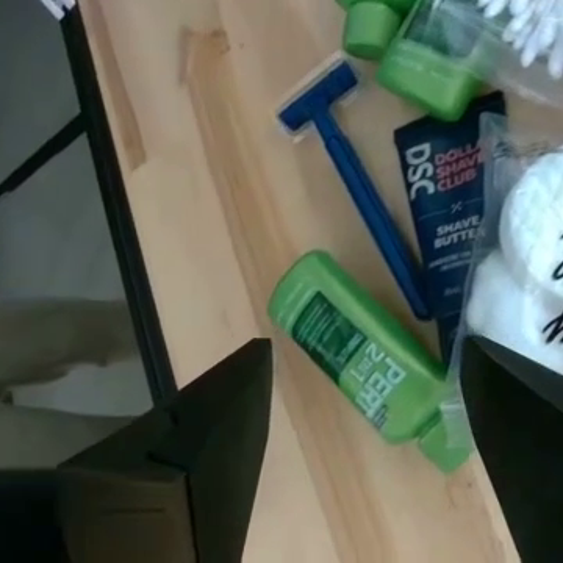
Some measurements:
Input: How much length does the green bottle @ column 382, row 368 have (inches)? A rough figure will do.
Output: Somewhere around 4 in.
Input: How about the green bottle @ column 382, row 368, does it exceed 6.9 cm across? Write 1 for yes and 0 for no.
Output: 0
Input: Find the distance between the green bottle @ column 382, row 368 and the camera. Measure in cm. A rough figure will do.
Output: The depth is 19 cm.
